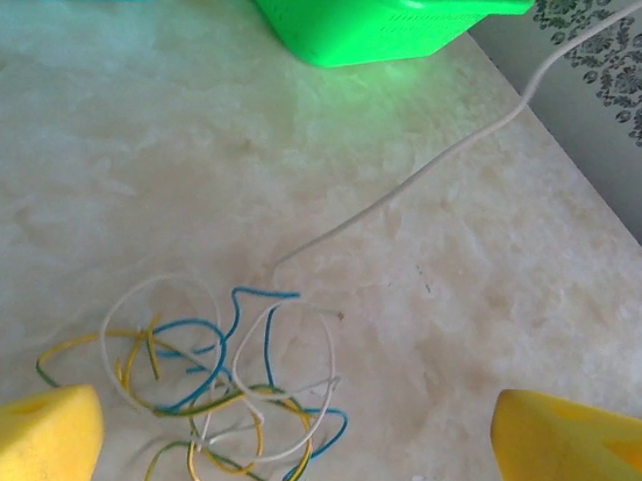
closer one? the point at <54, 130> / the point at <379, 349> point at <54, 130>
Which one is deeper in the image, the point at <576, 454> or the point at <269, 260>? point at <269, 260>
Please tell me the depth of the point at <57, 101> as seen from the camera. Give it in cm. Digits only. 23.4
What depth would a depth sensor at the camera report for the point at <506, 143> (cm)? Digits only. 46.8
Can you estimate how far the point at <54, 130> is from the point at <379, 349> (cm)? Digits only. 21.4
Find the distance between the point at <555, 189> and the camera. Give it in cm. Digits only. 47.7
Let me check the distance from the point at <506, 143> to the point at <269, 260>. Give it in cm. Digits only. 31.9
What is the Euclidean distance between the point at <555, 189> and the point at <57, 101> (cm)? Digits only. 44.9
